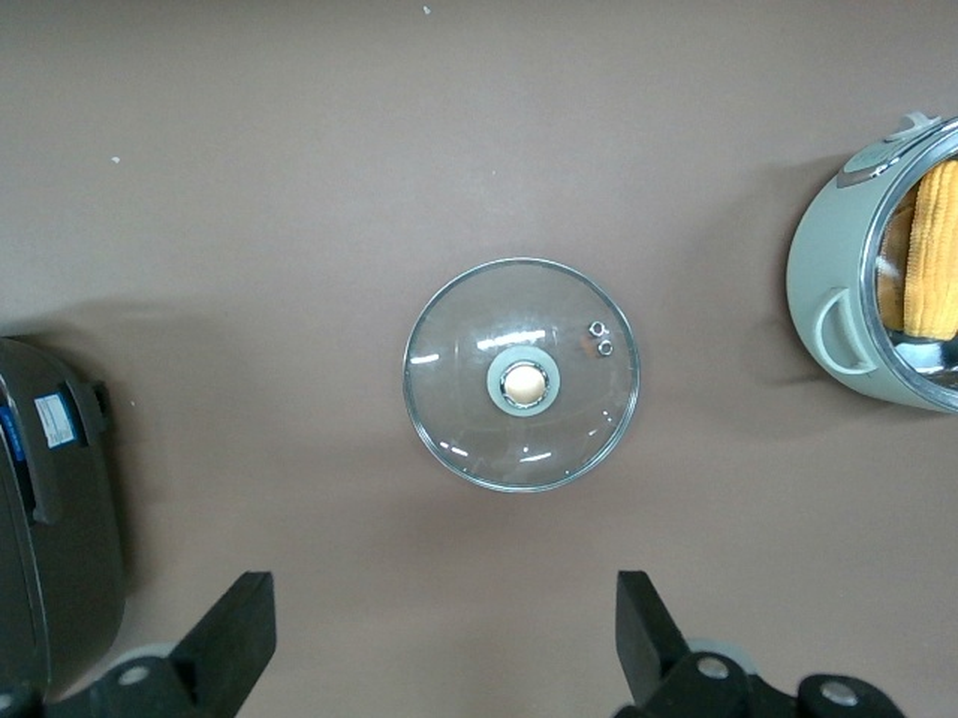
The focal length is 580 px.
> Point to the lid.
521,374
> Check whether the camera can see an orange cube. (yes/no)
No
